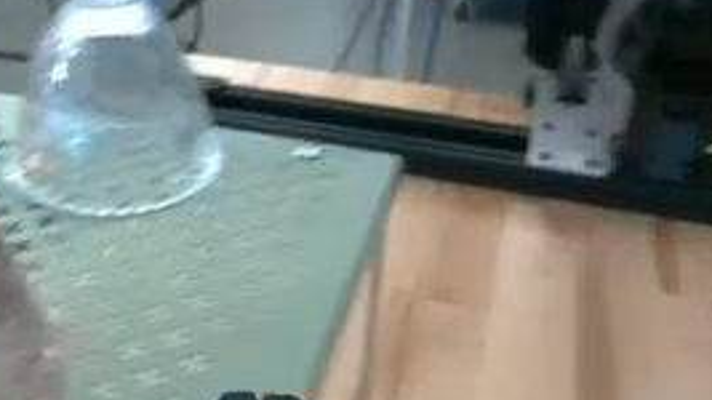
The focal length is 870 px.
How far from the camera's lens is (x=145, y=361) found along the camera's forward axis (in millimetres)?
193

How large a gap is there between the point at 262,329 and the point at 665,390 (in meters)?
0.300

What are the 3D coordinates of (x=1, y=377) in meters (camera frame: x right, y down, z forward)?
(-0.074, 0.037, 0.170)

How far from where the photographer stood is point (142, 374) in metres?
0.189

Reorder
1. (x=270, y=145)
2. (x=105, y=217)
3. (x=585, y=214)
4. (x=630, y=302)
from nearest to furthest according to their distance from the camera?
1. (x=105, y=217)
2. (x=270, y=145)
3. (x=630, y=302)
4. (x=585, y=214)

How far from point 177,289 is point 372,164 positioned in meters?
0.099

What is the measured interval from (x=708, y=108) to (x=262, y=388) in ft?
1.577

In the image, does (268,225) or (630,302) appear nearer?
(268,225)

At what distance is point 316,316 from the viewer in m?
0.217

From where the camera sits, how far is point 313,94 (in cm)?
71.4

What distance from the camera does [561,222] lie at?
594 mm

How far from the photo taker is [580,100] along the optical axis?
716mm

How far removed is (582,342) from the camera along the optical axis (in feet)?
1.570

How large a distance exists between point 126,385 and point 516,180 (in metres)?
0.468

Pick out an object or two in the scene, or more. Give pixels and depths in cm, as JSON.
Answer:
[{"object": "green stand", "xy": [204, 300], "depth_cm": 21.7}]

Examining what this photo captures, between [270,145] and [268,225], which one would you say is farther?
[270,145]

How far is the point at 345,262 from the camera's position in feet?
0.788

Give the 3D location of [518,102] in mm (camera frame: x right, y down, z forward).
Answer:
(126, -77, 747)
